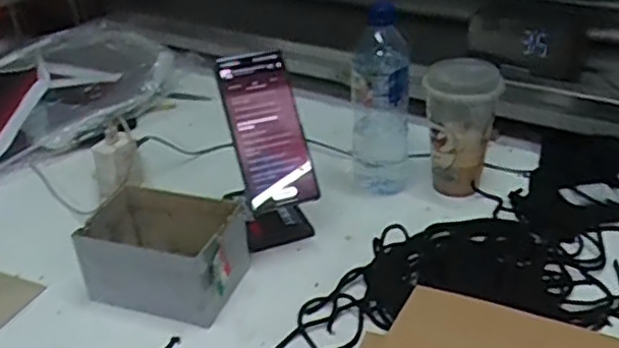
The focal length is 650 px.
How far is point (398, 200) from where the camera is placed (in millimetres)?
781

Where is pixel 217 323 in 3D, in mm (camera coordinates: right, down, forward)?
(-87, 141, 615)

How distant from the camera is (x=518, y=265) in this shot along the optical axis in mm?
642

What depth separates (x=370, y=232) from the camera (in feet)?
2.390

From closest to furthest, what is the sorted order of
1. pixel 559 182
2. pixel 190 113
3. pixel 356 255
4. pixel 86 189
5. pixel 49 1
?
1. pixel 356 255
2. pixel 559 182
3. pixel 86 189
4. pixel 190 113
5. pixel 49 1

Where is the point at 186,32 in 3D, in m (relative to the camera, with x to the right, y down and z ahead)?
(-0.234, -0.271, 1.241)

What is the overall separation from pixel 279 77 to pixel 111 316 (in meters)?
0.294

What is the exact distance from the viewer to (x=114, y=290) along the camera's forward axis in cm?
62.5

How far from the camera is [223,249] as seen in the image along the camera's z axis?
62.5 centimetres

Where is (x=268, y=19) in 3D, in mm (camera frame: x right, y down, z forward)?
(-80, -299, 1261)

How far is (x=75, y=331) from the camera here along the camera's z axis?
2.024ft

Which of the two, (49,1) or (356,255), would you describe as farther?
(49,1)

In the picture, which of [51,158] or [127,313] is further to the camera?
[51,158]

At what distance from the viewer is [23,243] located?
759 millimetres

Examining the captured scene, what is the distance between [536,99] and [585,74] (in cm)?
6.8

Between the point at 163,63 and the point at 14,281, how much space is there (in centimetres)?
48.5

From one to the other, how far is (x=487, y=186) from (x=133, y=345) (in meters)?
0.457

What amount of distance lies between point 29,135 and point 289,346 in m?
0.554

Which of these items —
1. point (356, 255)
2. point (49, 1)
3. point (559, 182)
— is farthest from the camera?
point (49, 1)

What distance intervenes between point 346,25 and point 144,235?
1.988 ft

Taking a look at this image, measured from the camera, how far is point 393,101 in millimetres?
728

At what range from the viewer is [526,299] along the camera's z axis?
2.030ft

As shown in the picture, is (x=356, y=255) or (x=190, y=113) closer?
(x=356, y=255)
